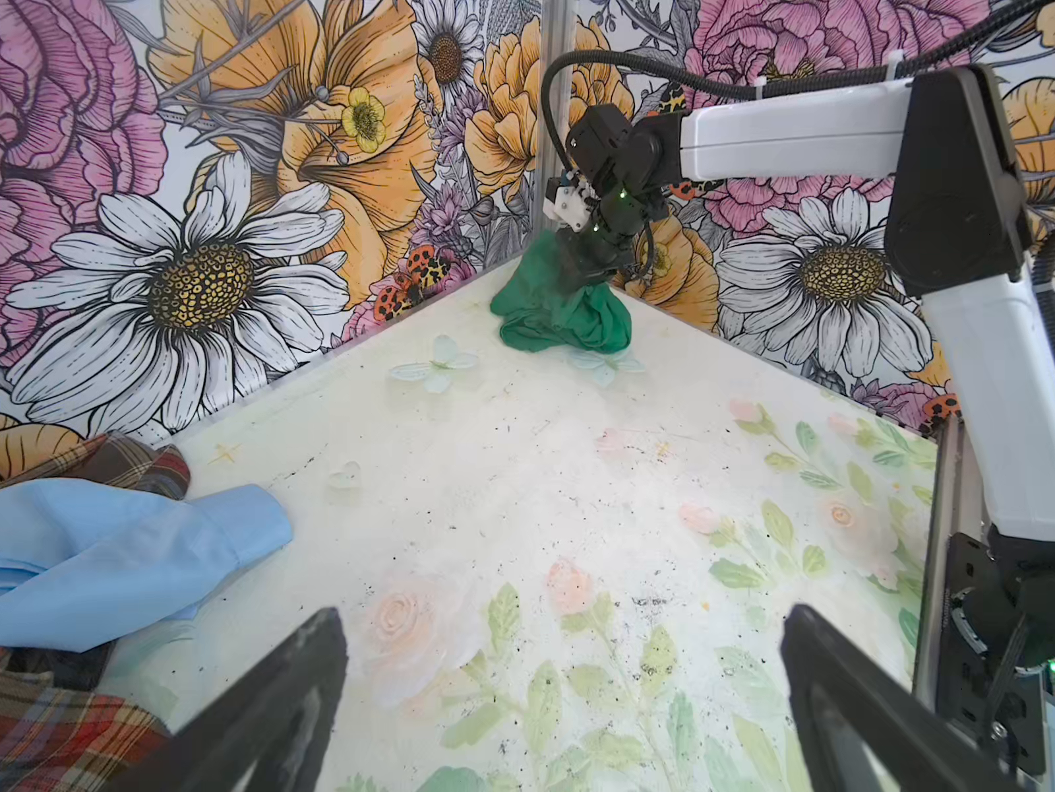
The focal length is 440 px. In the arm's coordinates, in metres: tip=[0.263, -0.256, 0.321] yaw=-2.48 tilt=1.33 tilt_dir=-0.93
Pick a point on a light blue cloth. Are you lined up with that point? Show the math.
Light blue cloth: at (99, 542)
Going straight down, the gripper lands: below the picture
Error right in the picture ≈ -0.335 m
Error up in the picture ≈ 0.148 m
Picture right, in the arm's axes = (cos(yaw), sin(yaw)) = (cos(-2.48), sin(-2.48)) = (-0.789, -0.614)
Picture up, in the arm's axes = (-sin(yaw), cos(yaw)) = (0.614, -0.789)
Move = error right · picture right + error up · picture up = -0.335 · (-0.789, -0.614) + 0.148 · (0.614, -0.789) = (0.355, 0.089) m
New position = tip + move = (0.263, -0.256) + (0.355, 0.089) = (0.618, -0.167) m
Length of the move = √(0.355² + 0.089²) = 0.366 m
Lined up (within 0.02 m)? 0.366 ≥ 0.02, so no
